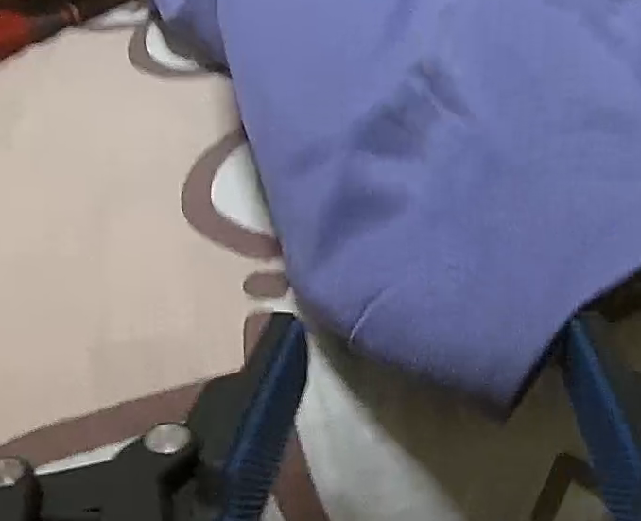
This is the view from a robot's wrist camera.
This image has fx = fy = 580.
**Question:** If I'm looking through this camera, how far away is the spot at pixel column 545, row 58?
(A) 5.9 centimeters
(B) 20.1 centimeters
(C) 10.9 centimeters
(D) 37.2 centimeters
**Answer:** B

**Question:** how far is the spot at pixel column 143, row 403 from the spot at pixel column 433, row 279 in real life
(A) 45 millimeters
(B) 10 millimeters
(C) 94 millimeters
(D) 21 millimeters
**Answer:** C

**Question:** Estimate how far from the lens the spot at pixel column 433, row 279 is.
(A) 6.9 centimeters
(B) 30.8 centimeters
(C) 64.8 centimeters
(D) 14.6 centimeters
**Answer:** D

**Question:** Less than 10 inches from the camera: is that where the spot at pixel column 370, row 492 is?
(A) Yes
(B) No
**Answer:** A

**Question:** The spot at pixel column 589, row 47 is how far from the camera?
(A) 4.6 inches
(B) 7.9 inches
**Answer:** B

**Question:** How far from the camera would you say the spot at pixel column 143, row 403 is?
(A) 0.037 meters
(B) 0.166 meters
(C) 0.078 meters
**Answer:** B

